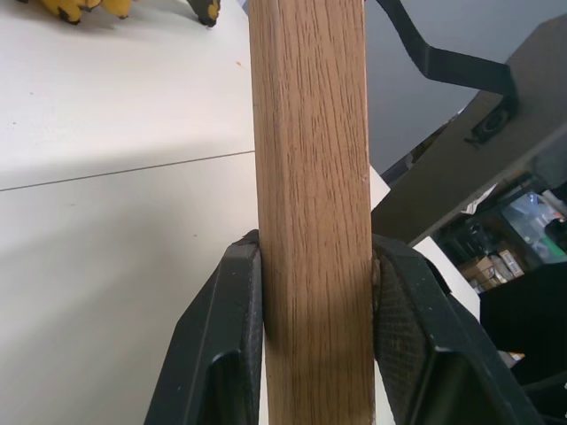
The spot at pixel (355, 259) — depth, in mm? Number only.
83

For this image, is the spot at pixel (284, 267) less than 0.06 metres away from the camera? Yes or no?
No.

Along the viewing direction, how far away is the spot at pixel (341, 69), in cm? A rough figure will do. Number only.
9

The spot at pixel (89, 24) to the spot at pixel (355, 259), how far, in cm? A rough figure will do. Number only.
39

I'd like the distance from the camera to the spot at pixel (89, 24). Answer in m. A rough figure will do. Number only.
0.34

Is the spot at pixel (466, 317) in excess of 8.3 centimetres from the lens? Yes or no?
No.

